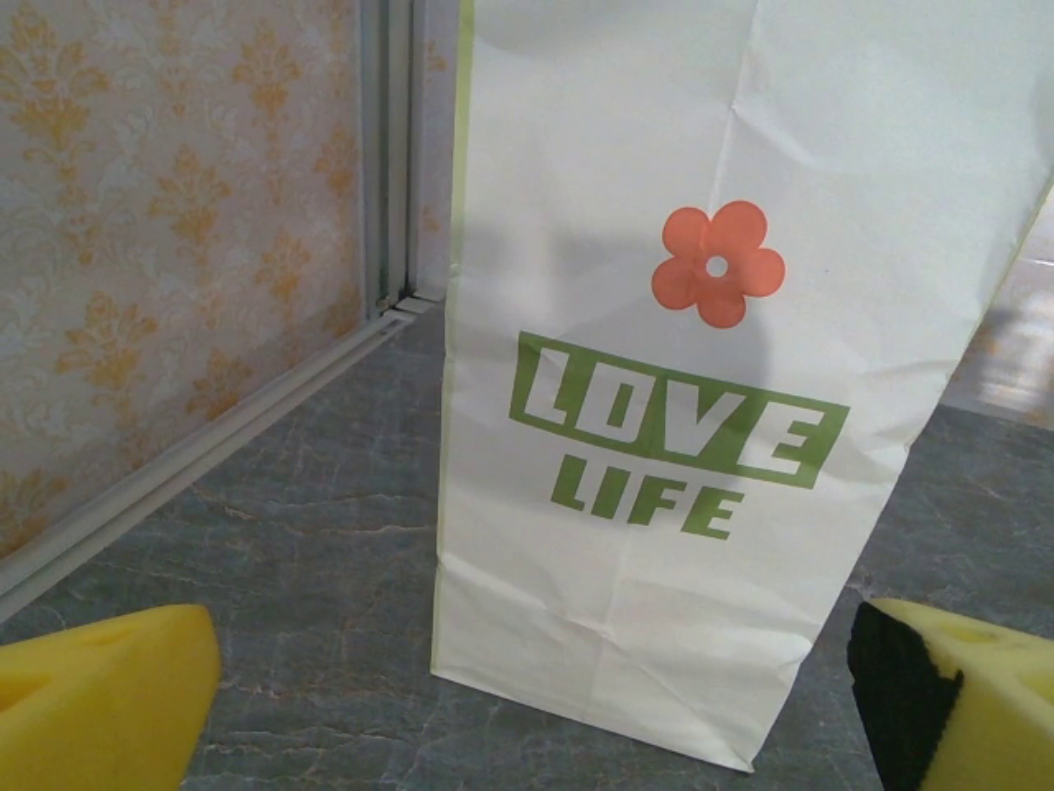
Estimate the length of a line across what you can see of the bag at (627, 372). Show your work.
Actual size ≈ 10.9 cm
Edges: (449, 365), (944, 387)
Size in the image = √((944 - 449)² + (387 - 365)²) = 495 px
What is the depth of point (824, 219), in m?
0.122
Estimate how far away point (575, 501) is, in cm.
16.4
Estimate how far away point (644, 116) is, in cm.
12.3
